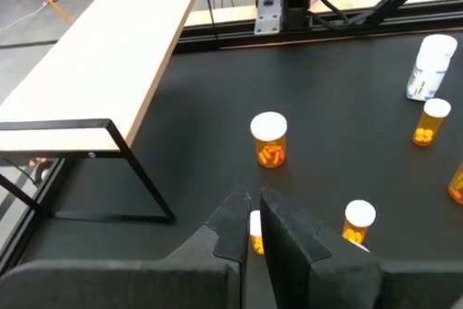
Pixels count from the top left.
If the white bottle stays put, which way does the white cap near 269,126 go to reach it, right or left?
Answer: Right.
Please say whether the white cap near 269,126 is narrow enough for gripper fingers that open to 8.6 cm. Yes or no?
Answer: Yes.
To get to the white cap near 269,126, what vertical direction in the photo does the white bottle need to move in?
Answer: Down.
